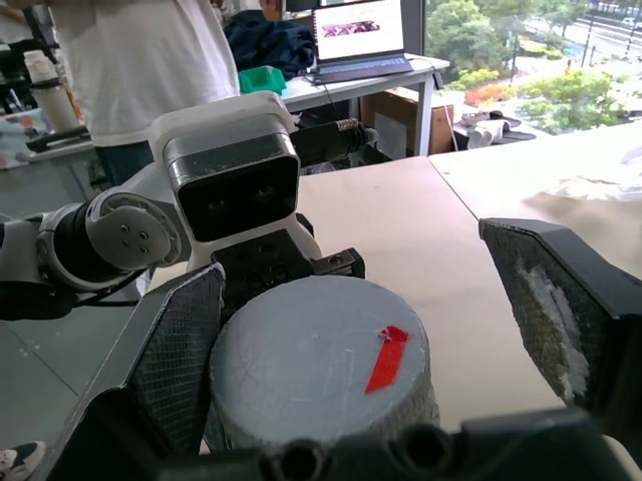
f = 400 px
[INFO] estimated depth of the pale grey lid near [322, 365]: 0.08 m
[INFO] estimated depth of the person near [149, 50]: 0.92 m
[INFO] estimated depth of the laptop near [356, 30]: 1.39 m
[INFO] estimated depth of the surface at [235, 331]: 0.09 m
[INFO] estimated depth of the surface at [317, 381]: 0.08 m
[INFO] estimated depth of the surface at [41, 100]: 1.09 m
